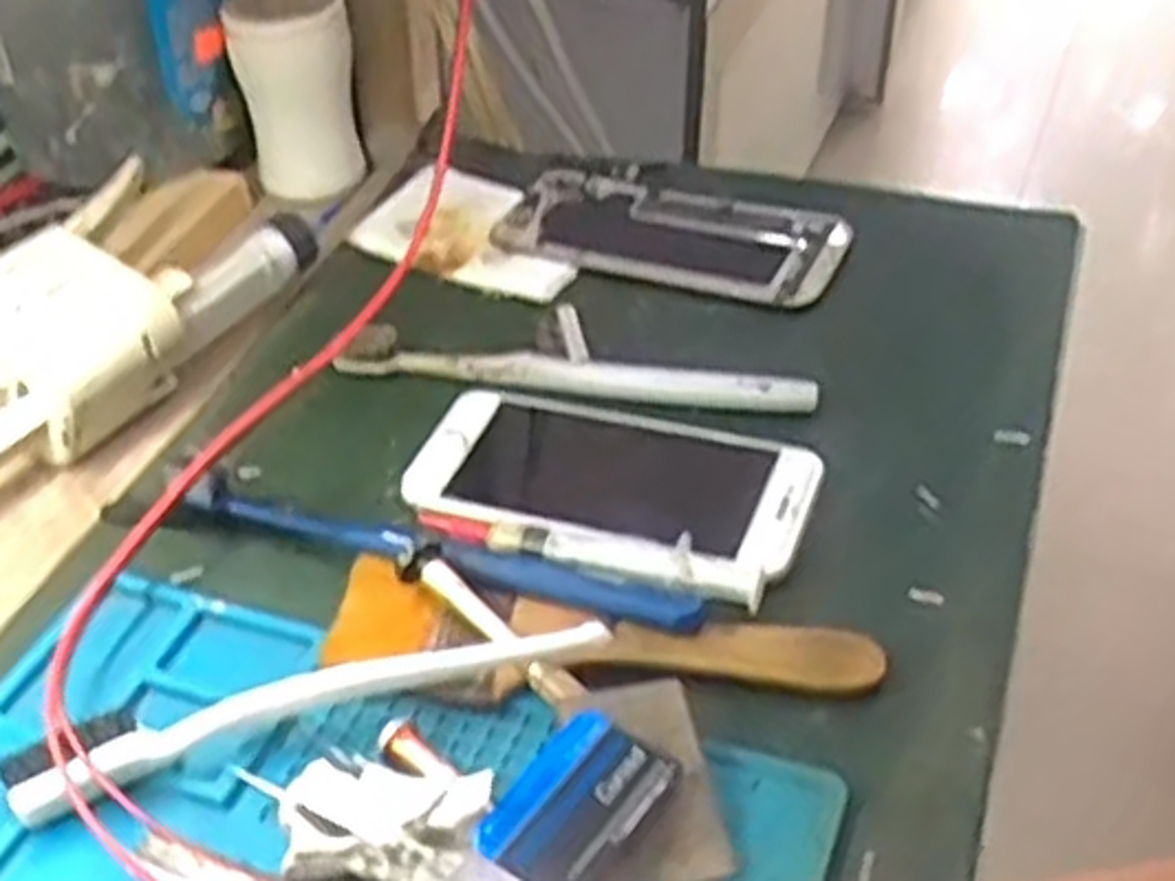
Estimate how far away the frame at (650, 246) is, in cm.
59.6
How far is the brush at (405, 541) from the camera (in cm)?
43.4
